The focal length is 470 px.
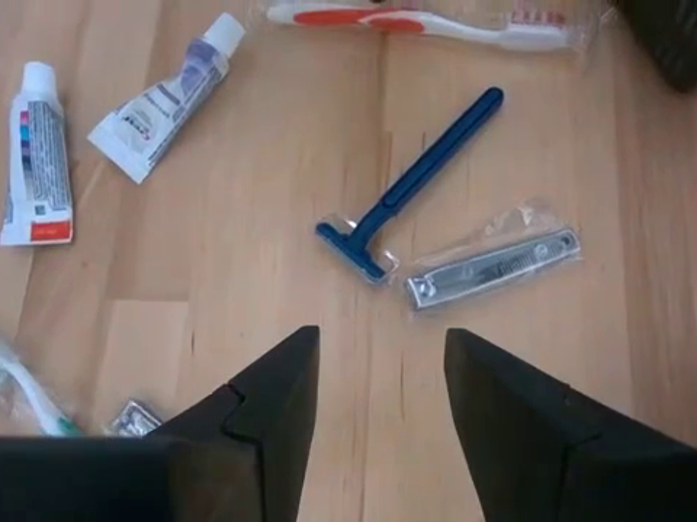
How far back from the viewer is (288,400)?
0.235 feet

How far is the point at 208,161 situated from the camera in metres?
0.25

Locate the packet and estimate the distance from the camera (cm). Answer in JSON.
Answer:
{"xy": [494, 267], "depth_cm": 20.6}

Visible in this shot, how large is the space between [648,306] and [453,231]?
0.292 feet

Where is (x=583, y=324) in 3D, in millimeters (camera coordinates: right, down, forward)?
(102, 27, 203)

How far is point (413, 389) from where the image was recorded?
0.21m

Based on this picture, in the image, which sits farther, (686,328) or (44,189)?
(44,189)

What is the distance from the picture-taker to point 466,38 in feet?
0.81

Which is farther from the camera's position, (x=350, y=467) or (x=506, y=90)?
(x=506, y=90)

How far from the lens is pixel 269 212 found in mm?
237

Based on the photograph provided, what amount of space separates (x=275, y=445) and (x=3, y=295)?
0.814 ft

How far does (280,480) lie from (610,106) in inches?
9.26

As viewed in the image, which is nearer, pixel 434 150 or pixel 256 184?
pixel 434 150

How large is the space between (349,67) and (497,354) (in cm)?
20.6

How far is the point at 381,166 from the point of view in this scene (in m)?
0.23

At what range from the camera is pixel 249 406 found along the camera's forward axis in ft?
0.22

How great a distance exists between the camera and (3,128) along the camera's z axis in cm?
27.4

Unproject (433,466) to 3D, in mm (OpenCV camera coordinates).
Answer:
(36, 86, 197)
